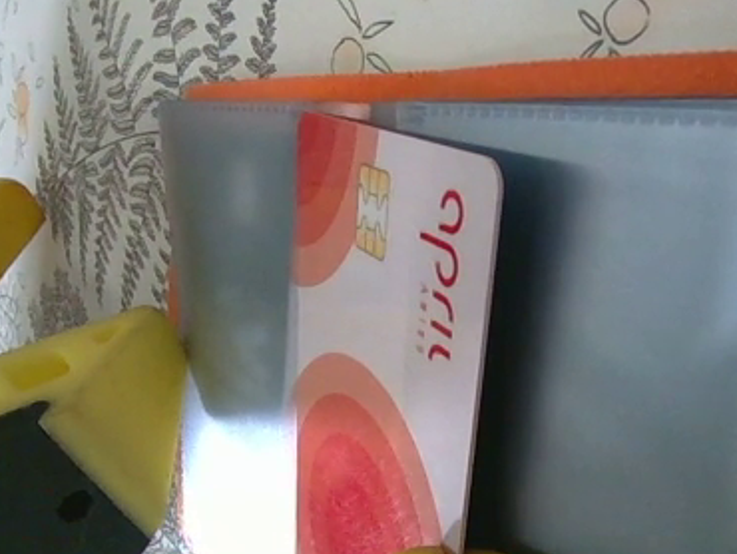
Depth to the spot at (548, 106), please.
~8.2 cm
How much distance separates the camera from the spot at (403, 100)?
~11.3 cm
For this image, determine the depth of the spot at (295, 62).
~13.8 cm
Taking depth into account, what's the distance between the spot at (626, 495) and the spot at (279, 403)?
~6.8 cm
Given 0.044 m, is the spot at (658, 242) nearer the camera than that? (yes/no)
No
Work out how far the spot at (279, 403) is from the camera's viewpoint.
~13.1 cm
